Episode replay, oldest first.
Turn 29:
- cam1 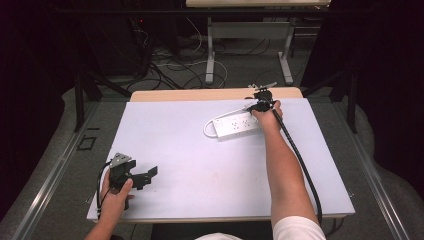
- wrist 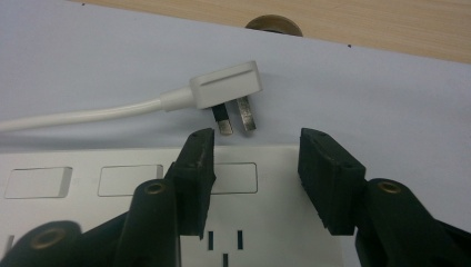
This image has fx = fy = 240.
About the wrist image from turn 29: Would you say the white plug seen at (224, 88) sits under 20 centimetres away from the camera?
Yes.

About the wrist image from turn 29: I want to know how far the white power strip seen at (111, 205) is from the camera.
Around 10.9 centimetres.

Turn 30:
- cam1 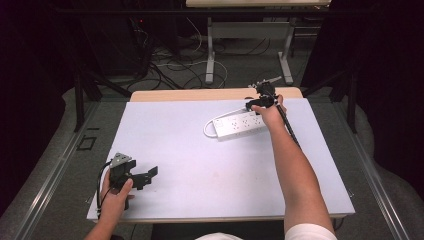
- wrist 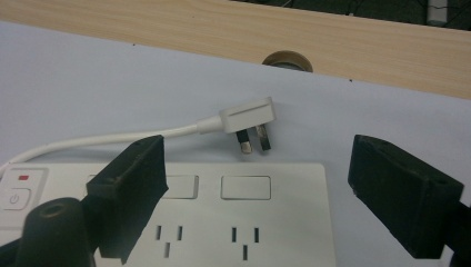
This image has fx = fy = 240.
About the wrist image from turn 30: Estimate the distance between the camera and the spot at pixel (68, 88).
Around 22.1 centimetres.

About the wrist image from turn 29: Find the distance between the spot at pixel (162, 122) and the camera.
Around 15.0 centimetres.

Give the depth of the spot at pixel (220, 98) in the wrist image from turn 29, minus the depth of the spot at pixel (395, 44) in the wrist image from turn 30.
-11.5 centimetres.

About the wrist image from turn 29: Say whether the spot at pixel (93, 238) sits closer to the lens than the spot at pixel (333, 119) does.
Yes.

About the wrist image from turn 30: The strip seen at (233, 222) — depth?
Around 13.8 centimetres.

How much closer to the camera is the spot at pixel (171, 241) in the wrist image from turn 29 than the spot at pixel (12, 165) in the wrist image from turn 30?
11.1 centimetres.

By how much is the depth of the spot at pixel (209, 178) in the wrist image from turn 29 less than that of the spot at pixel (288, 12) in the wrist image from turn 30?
17.8 centimetres.

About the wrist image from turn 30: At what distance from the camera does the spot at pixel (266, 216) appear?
Around 13.8 centimetres.

